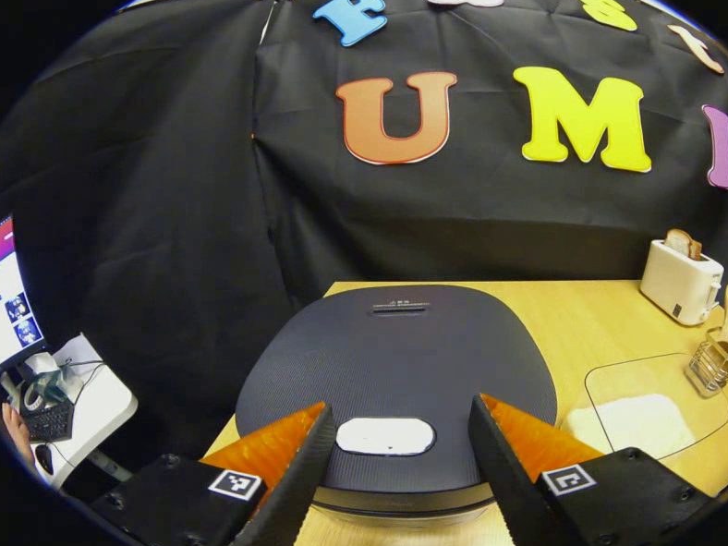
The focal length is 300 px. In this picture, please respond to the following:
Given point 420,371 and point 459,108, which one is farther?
point 459,108

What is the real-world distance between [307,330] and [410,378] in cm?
10.0

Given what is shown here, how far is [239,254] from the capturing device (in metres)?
0.793

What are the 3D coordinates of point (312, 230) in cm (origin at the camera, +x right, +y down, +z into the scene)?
(-14.8, -13.8, 82.6)

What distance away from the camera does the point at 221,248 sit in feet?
2.466

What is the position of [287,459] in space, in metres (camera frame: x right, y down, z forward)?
(-0.032, 0.077, 0.086)

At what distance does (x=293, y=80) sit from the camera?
67.5cm

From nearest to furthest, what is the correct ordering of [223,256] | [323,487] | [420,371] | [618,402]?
1. [323,487]
2. [420,371]
3. [618,402]
4. [223,256]

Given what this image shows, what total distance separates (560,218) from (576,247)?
0.095m

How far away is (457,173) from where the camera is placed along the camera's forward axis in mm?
615

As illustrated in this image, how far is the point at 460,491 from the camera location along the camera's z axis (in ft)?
0.289

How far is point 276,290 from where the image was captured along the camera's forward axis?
0.895 meters

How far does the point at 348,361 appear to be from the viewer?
0.605 ft

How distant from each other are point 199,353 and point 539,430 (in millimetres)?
862

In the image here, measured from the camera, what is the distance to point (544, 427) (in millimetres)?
89

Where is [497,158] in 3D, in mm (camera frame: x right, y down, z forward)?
(292, -301, 570)

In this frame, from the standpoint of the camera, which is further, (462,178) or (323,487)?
(462,178)

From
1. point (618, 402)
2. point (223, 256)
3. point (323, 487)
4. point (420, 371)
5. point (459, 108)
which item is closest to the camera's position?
point (323, 487)

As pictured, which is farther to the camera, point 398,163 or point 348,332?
point 398,163

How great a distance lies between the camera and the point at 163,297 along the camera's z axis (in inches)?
25.23

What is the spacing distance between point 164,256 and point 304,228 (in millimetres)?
406

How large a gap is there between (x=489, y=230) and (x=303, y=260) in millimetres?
526

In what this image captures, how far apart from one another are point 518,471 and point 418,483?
1.96 inches
